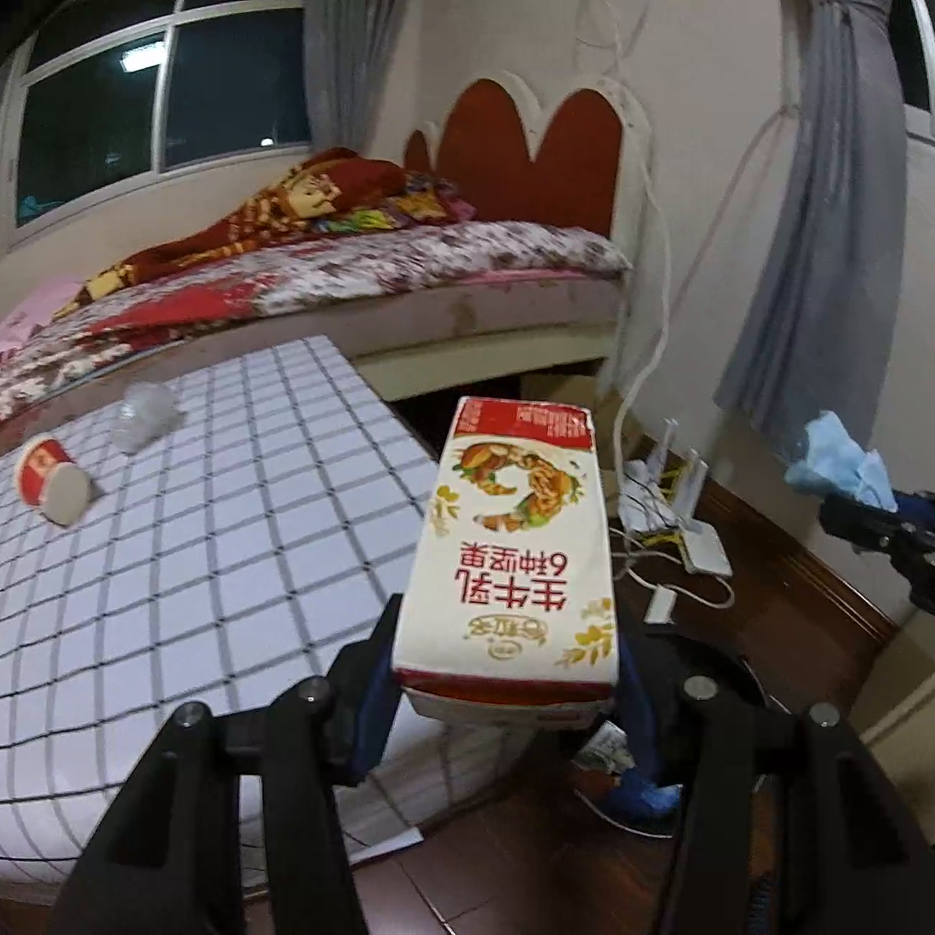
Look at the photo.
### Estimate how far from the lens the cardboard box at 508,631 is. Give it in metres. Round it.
0.10 m

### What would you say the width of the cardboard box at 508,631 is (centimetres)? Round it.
5 cm

